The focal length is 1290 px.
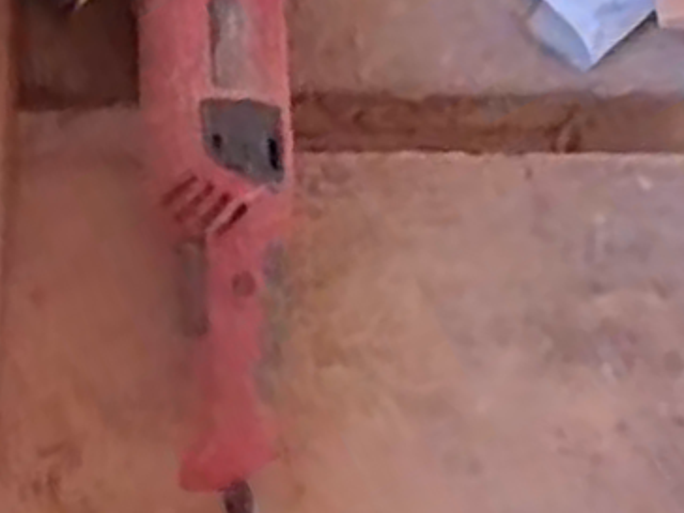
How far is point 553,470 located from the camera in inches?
29.26

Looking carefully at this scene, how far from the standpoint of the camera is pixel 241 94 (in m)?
0.699

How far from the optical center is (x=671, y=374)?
0.757 m

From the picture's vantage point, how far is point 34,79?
77.5 cm

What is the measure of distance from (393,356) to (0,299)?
22.6 centimetres

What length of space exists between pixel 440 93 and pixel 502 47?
5.0 centimetres

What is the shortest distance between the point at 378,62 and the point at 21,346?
0.913ft

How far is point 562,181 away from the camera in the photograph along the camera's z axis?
2.566 ft

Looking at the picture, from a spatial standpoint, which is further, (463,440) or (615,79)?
(615,79)

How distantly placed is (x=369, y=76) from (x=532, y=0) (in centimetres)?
11.4

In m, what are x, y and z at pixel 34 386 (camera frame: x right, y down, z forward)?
(-0.174, 0.074, 0.728)

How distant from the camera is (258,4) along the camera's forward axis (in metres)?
0.720

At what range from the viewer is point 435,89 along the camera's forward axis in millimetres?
811

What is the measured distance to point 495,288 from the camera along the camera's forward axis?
0.768 meters

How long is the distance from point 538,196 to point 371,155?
0.331 feet

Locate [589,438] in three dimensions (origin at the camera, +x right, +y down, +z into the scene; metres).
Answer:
(0.136, 0.100, 0.749)

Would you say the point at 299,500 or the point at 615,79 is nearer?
the point at 299,500

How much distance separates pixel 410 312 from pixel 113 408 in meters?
0.178

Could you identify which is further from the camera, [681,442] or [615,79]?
[615,79]

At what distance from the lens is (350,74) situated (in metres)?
0.801

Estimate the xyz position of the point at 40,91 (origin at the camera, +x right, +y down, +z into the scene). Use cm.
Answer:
(-18.5, -10.1, 77.9)
